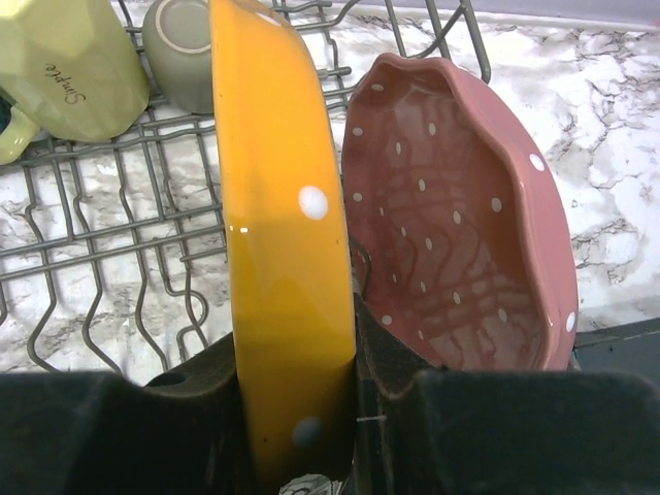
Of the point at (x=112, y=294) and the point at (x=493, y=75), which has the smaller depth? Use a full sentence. Comparing how far the point at (x=112, y=294) and the point at (x=493, y=75) are from the camera, the nearer is the point at (x=112, y=294).
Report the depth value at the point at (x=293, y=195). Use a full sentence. The distance between the camera and the point at (x=293, y=195) comes out to 77 mm.
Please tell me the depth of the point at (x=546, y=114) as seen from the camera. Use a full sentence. The estimated depth of the point at (x=546, y=114) from the camera is 358 mm.
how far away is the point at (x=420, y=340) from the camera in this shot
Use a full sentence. In camera coordinates, the point at (x=420, y=340) has a depth of 256 mm.
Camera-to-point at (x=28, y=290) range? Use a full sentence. The distance between the lens and the point at (x=28, y=290) is 265 mm.
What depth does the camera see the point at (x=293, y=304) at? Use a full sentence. The camera sees the point at (x=293, y=304) at a depth of 78 mm.
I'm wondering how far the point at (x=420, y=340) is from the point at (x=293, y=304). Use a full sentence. The segment joining the point at (x=293, y=304) and the point at (x=420, y=340) has a length of 194 mm.
